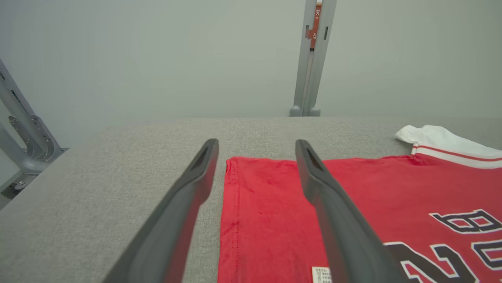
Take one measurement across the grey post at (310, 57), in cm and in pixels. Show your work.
Physical size ≈ 8.3 cm
Endpoints: (299, 56), (325, 59)
Apparent size = sqrt((325 - 299)^2 + (59 - 56)^2) = 26 px
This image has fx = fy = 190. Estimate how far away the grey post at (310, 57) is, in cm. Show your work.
Distance = focal length * physical size / apparent size = 190 * 8.3 / 26 = 60.7 cm
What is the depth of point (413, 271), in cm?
15.7
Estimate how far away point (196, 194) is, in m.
0.074
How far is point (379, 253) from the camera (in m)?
0.053
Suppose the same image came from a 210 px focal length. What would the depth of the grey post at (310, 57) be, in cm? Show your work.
Distance = focal length * physical size / apparent size = 210 * 8.3 / 26 = 67.0 cm
